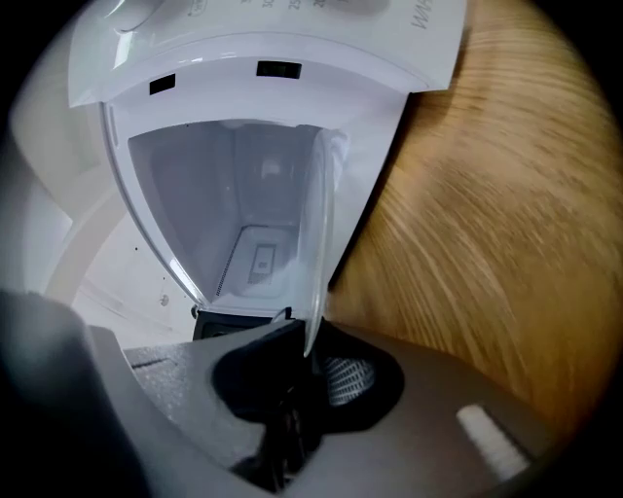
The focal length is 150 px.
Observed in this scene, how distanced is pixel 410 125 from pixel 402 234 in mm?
89

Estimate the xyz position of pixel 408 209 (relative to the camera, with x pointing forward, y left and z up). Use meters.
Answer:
(0.095, -0.072, 0.029)

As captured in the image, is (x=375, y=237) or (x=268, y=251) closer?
(x=375, y=237)

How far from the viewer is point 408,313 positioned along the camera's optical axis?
0.290ft

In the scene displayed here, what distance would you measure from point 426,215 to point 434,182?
2.2 cm

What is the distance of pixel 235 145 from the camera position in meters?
0.253

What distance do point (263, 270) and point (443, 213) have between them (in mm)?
361

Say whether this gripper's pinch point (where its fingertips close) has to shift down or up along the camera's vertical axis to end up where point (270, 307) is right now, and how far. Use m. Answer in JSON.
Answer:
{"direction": "down", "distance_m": 0.065}

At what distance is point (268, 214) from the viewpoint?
41.4 centimetres

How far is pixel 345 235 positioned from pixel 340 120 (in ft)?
0.326

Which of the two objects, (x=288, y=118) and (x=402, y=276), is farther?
(x=402, y=276)

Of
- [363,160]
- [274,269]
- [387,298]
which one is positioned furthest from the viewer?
[274,269]

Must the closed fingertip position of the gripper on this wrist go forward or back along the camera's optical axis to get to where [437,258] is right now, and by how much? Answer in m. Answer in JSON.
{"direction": "back", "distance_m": 0.035}

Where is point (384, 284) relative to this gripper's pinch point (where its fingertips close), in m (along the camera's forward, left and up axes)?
(0.012, -0.071, 0.022)

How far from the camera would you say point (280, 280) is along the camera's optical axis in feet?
1.126

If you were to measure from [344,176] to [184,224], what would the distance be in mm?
211

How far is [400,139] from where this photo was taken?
0.095 meters

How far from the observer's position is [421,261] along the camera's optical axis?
3.28 inches

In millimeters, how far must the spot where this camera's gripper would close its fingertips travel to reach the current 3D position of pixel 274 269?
275

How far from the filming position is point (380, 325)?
11.7 centimetres

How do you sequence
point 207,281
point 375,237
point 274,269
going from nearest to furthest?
point 375,237 → point 207,281 → point 274,269

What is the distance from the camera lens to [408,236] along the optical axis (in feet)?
0.314

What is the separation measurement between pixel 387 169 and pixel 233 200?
35.6 centimetres

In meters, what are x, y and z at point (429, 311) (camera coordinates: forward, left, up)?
(0.072, -0.073, -0.039)

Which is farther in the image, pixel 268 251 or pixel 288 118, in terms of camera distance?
pixel 268 251

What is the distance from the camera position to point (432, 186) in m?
0.073

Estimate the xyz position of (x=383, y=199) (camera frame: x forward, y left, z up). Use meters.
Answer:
(0.125, -0.067, 0.046)
